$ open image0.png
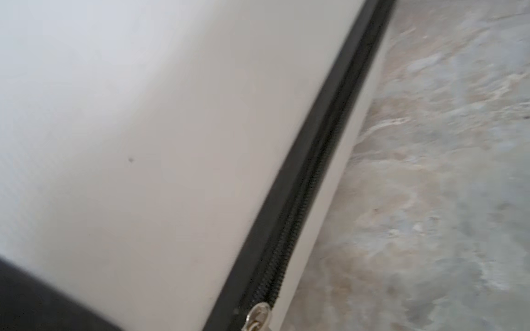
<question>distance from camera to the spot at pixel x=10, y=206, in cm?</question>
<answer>5.5 centimetres</answer>
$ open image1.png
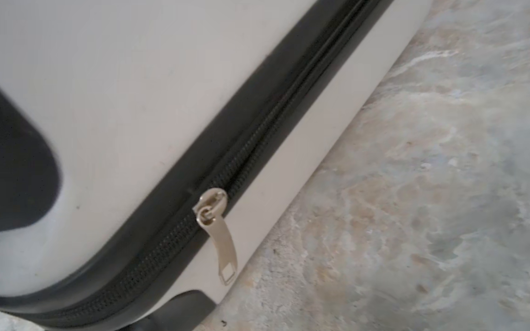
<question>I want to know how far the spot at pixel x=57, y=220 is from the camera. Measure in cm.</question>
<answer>8.4 centimetres</answer>
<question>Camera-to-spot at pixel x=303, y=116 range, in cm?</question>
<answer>17.0 centimetres</answer>
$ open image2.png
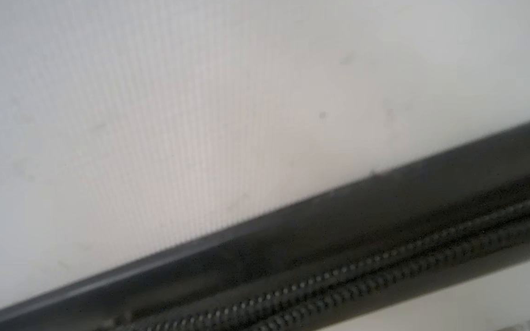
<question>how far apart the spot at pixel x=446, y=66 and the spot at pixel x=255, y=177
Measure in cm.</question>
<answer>3.2 centimetres</answer>
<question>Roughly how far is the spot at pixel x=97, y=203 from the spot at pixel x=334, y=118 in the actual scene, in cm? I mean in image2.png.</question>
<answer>4.0 centimetres</answer>
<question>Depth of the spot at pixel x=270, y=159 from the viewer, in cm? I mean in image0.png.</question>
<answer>11.3 centimetres</answer>
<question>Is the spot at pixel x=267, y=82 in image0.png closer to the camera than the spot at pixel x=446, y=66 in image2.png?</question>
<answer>No</answer>
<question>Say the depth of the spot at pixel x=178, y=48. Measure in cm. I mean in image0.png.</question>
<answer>9.2 centimetres</answer>
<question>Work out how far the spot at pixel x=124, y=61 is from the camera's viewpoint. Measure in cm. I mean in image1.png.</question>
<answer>8.5 centimetres</answer>
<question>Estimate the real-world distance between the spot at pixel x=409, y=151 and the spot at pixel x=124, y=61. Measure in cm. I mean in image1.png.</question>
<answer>21.9 centimetres</answer>
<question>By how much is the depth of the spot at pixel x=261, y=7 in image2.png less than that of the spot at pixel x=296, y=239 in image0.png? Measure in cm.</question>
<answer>7.9 centimetres</answer>
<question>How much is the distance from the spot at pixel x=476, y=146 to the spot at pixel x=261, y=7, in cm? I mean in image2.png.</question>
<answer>4.3 centimetres</answer>
